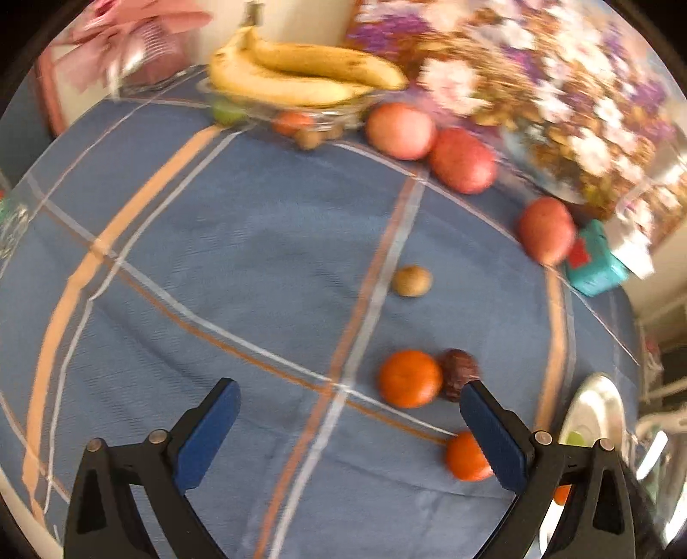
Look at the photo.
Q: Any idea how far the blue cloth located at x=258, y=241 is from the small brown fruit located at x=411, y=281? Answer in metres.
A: The blue cloth located at x=258, y=241 and the small brown fruit located at x=411, y=281 are 0.116 metres apart.
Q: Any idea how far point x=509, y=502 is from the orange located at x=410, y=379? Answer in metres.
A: Point x=509, y=502 and the orange located at x=410, y=379 are 0.172 metres apart.
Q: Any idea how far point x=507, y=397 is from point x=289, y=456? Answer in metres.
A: Point x=507, y=397 and point x=289, y=456 are 0.179 metres apart.
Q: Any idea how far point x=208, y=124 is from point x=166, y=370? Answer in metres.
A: Point x=208, y=124 and point x=166, y=370 are 0.264 metres apart.
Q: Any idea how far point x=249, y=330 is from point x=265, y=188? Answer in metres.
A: Point x=249, y=330 and point x=265, y=188 are 0.121 metres apart.
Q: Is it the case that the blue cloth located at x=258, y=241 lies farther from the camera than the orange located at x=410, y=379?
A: yes
